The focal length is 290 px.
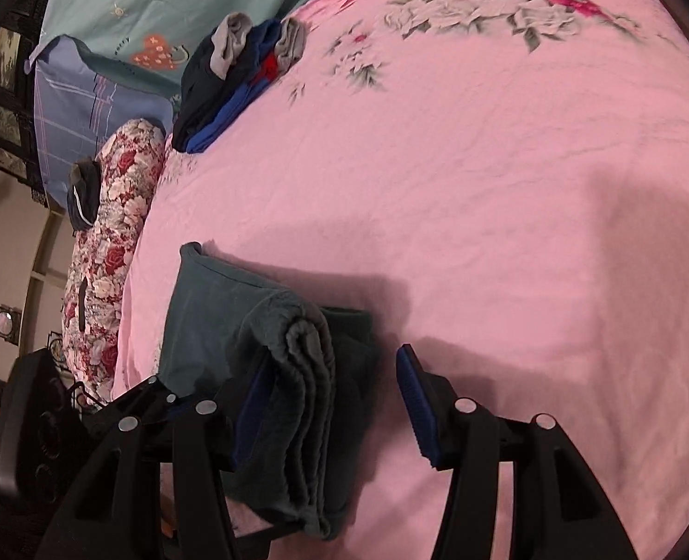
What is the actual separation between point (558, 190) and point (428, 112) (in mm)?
104

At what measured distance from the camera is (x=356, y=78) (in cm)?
22.2

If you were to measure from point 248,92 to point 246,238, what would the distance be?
255 mm

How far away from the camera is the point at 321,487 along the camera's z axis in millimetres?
106

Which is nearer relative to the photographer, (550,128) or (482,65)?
(550,128)

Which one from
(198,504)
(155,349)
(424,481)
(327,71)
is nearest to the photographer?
(198,504)

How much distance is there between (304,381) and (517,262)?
0.105 m

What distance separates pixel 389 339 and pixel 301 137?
0.209 m

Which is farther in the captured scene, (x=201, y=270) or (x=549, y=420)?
(x=201, y=270)

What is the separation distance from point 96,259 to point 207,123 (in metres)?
0.484

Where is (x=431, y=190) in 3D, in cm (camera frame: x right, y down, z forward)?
(4.9, -5.0, 14.9)

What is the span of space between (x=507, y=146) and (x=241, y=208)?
0.246 meters

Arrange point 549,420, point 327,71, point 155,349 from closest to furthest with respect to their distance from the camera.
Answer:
1. point 549,420
2. point 327,71
3. point 155,349

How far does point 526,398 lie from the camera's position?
0.298ft

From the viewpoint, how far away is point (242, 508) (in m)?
0.145

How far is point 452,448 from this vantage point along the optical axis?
0.063 metres

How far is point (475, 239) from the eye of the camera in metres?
0.126

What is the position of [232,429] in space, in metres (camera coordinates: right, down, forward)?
(-0.031, 0.042, 0.067)

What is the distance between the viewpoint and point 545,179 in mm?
110

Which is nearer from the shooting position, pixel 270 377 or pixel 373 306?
pixel 270 377

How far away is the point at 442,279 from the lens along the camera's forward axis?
131 mm

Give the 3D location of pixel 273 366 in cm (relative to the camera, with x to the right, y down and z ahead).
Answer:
(-2.8, 3.4, 10.4)

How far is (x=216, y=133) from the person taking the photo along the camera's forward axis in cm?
39.7
